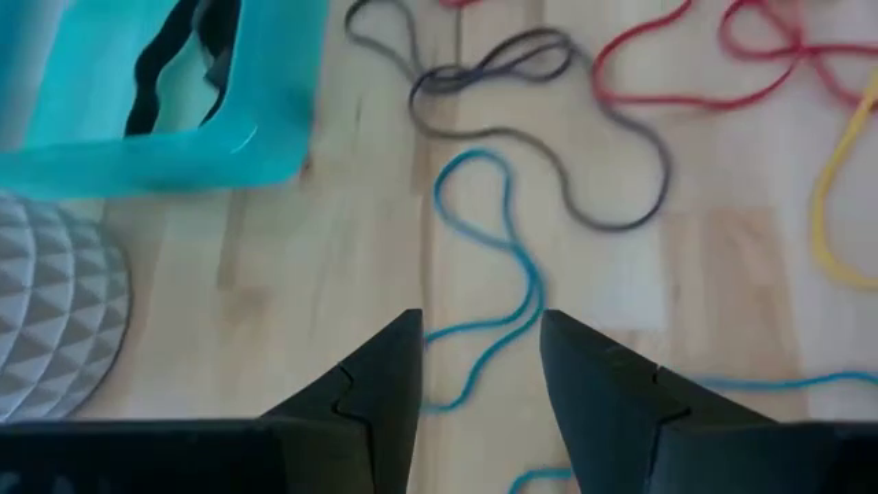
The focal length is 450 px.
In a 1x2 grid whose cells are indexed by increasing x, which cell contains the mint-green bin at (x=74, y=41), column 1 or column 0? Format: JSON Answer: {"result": "column 0"}
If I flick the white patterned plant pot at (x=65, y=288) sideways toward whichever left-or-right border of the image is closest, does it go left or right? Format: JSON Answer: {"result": "left"}
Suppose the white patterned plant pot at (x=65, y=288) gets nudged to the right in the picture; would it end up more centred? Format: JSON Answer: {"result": "yes"}
